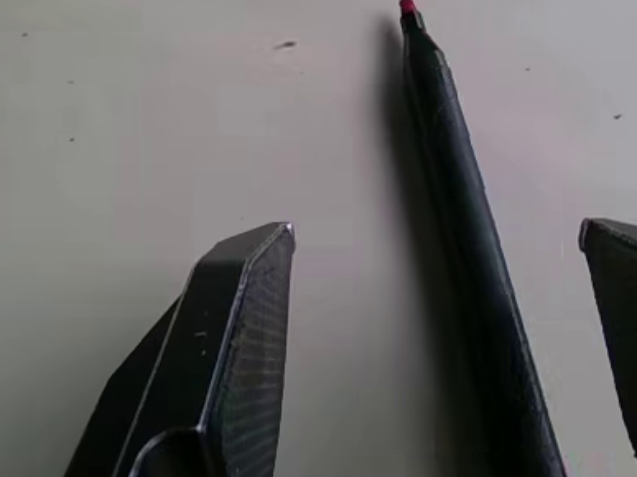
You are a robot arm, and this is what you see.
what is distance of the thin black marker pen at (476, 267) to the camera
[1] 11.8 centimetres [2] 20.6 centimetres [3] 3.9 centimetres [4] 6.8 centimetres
[1]
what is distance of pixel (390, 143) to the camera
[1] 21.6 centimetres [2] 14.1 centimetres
[2]
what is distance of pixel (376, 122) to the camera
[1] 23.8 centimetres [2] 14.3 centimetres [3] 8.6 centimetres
[2]
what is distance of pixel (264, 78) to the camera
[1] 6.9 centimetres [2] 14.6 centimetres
[2]
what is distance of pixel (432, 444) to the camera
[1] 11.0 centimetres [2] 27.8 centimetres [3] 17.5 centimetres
[1]
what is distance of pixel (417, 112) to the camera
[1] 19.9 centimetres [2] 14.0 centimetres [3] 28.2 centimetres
[2]
